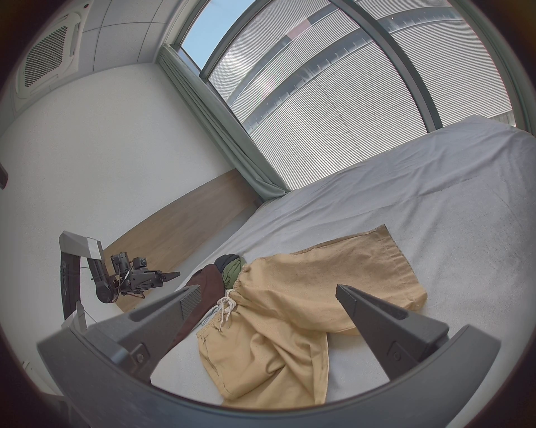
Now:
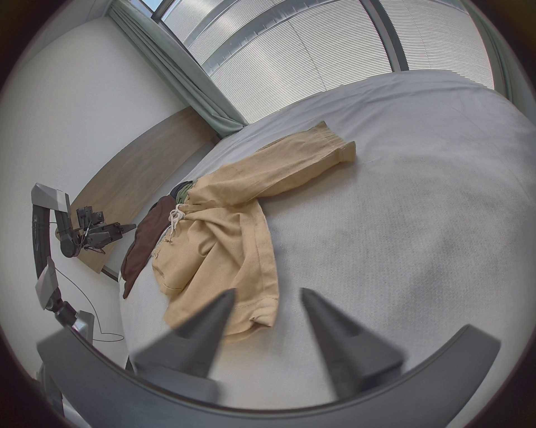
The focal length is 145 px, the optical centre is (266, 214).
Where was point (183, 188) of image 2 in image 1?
[231, 264]
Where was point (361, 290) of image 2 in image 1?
out of view
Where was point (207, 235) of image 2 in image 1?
[271, 352]
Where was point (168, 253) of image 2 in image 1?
[219, 345]
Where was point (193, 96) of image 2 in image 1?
[239, 160]
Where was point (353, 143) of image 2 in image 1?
[425, 293]
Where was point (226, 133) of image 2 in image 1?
[269, 198]
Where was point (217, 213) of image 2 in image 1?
[283, 331]
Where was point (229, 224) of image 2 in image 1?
[300, 354]
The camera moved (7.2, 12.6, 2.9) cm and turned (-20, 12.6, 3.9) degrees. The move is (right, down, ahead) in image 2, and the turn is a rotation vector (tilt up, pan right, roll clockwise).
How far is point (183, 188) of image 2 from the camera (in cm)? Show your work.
Same point in image 1: (231, 264)
Lens distortion: too large to triangulate
Estimated depth ≈ 53.3 cm
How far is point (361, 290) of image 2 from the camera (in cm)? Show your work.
Same point in image 1: out of view, so can't triangulate
Estimated depth ≈ 8.6 cm
